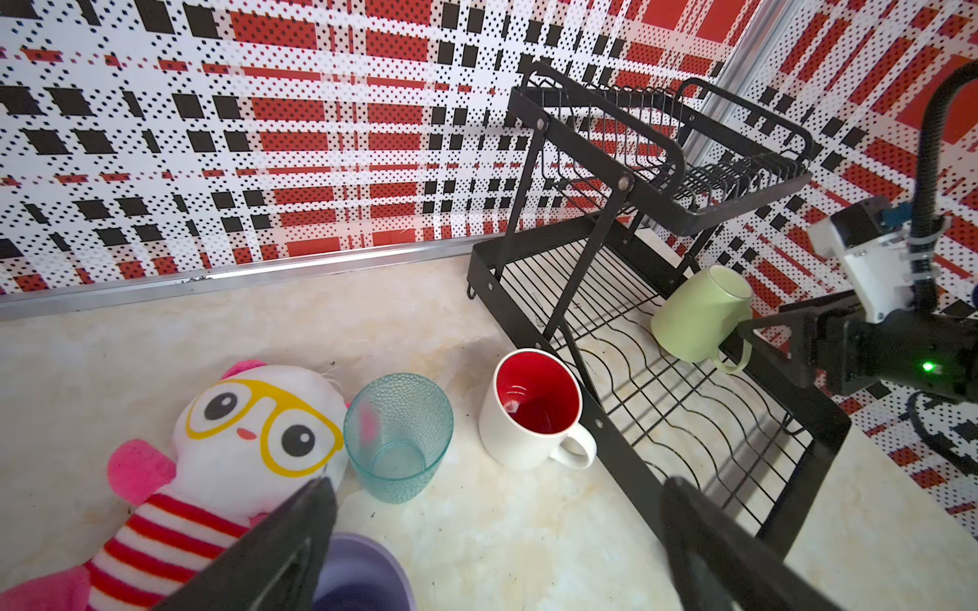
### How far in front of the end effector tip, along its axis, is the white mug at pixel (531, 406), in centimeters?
Roughly 22.2 cm ahead of the tips.

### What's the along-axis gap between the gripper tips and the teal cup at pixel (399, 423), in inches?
About 6.8 in, forward only.

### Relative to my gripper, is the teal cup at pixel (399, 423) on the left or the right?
Left.

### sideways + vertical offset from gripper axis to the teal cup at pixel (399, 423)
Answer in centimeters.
The in-plane displacement from the gripper axis to the teal cup at pixel (399, 423) amounts to 8.8 cm left and 14.8 cm down.

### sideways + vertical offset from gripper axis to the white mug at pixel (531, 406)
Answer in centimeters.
The gripper should go 4.1 cm right and 17.4 cm down.

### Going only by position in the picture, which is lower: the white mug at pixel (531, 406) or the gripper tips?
The gripper tips are lower in the picture.

